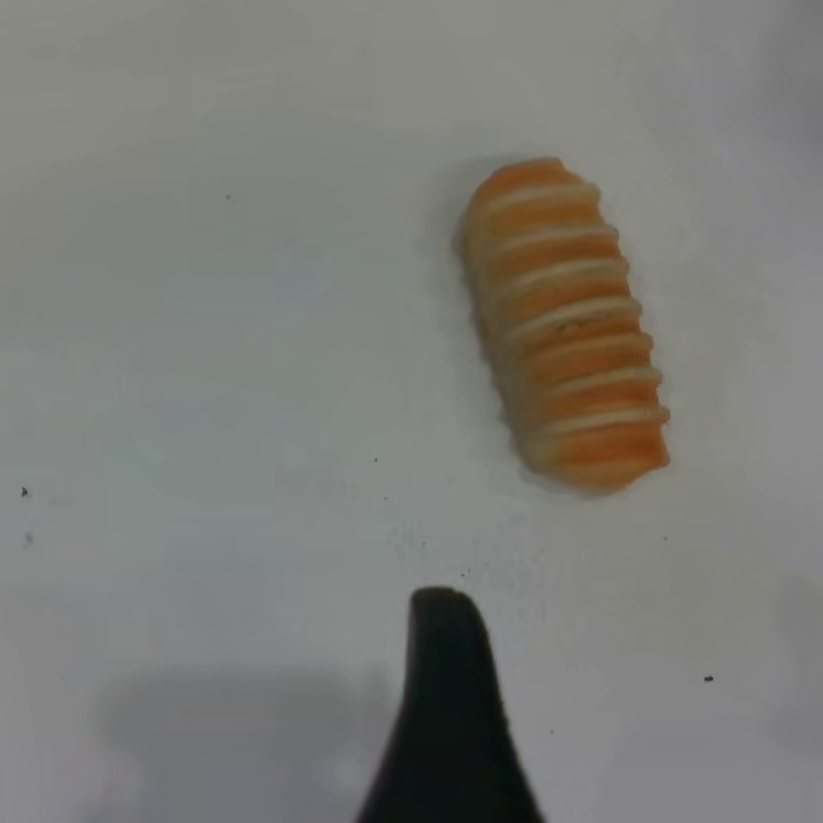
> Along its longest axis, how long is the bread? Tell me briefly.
About 146 millimeters.
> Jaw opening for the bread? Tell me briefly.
About 66 millimeters.
